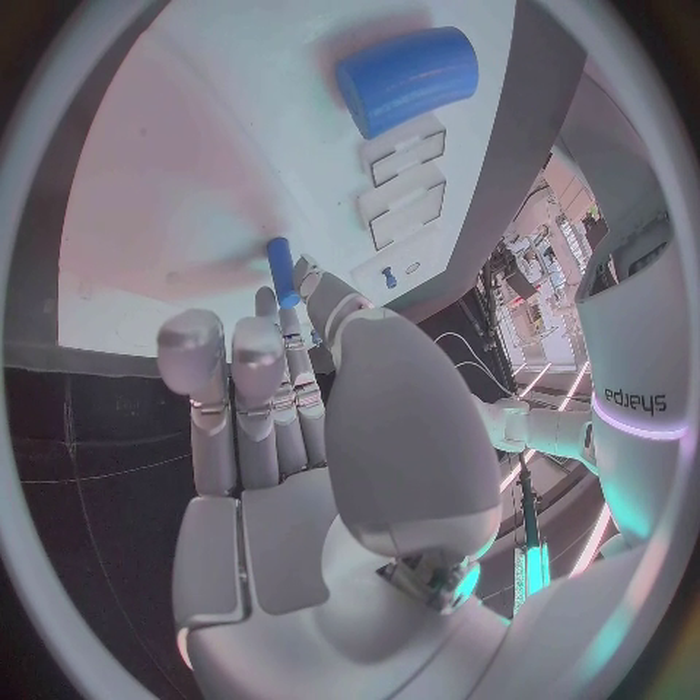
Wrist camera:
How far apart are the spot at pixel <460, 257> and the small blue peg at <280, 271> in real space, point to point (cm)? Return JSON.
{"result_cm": 34.3}
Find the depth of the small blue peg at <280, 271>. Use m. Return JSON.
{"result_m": 0.119}
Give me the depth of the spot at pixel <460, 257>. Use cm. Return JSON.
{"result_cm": 31.8}
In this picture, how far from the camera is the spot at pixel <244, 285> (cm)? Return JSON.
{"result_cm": 15.6}
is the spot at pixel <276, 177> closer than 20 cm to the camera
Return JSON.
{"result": true}
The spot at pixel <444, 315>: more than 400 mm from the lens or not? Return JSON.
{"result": true}
